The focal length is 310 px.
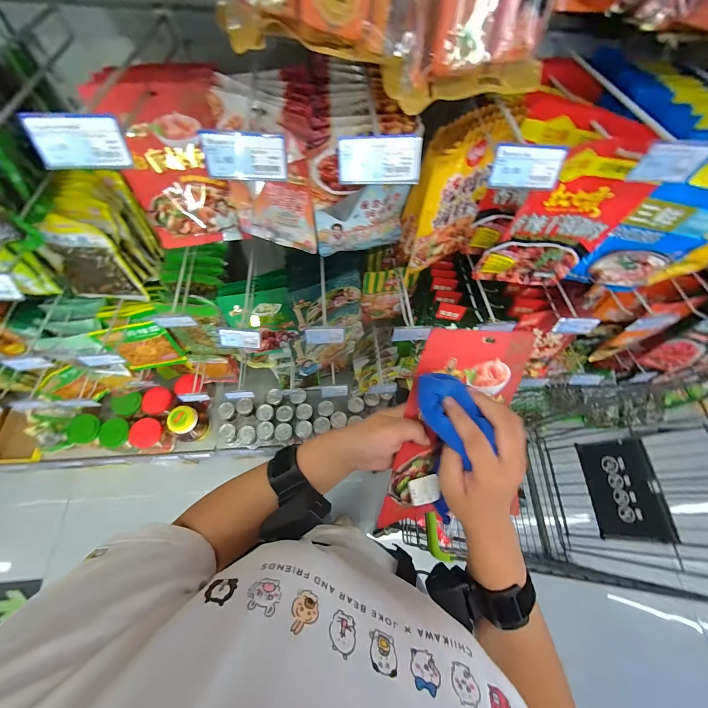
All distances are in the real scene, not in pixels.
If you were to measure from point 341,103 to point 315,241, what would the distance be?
7.45 inches

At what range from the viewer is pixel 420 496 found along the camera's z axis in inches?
13.12

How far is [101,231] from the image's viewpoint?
609 millimetres

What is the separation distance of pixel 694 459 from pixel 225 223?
1.132 m

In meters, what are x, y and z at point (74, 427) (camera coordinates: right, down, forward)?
(-1.052, 0.278, 1.150)

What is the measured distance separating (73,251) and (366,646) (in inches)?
32.18

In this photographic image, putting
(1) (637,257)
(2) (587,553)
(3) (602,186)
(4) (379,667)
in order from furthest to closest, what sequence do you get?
(2) (587,553) → (1) (637,257) → (3) (602,186) → (4) (379,667)

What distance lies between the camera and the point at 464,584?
12.17 inches

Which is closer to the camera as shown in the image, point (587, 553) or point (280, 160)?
point (280, 160)

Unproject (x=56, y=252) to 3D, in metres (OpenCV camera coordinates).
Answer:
(-0.623, -0.214, 0.640)

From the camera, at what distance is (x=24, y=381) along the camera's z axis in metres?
1.115

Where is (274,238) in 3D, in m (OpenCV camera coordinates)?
(-0.144, -0.210, 0.554)

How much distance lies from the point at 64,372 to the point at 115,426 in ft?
0.835

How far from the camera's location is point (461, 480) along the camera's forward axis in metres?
0.283

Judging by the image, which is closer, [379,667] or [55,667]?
[55,667]

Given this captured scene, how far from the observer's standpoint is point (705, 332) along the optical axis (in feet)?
2.939

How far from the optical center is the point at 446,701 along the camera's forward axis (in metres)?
0.186

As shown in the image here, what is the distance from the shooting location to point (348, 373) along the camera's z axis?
48.63 inches

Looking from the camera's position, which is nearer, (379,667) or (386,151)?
(379,667)

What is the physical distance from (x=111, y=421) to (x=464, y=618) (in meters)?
1.321

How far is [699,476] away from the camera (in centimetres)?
68.7

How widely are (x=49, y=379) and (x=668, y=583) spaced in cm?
179.1

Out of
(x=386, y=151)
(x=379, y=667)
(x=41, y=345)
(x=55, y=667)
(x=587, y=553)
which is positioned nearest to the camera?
(x=55, y=667)
